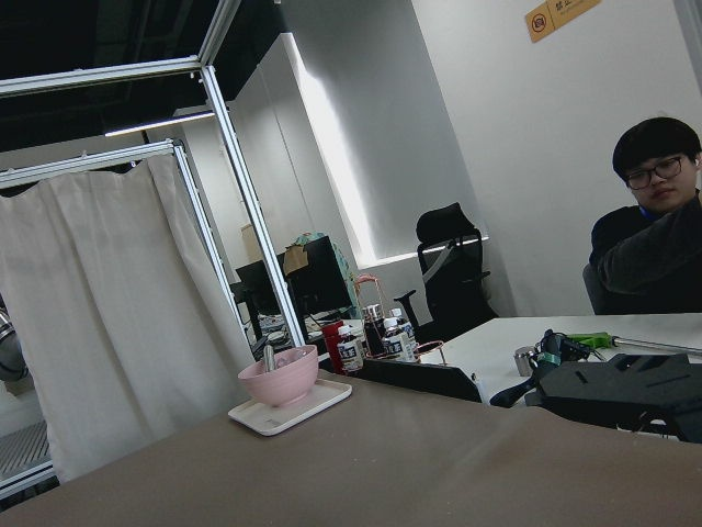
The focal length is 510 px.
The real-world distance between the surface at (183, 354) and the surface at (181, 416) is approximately 0.22m.
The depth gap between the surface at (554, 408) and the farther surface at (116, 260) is 1.12m.
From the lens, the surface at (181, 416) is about 1.81m away.
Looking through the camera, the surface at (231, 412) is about 1.24m away.
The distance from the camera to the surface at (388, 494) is 0.64m.
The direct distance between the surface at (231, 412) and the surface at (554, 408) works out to 0.81m.
